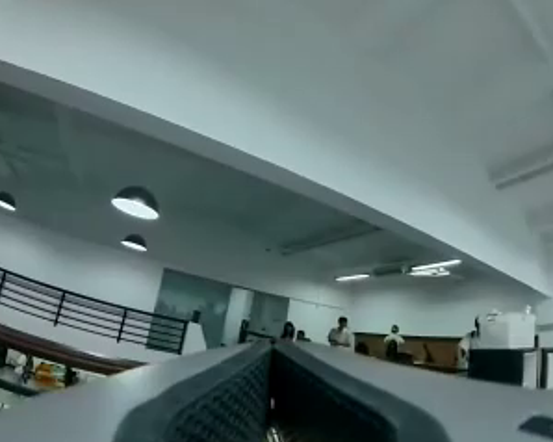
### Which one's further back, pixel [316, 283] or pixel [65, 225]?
pixel [316, 283]

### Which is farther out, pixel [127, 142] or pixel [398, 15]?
pixel [127, 142]

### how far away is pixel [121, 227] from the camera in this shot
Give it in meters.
~6.20 meters

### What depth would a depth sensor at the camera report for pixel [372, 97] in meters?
~2.35 meters

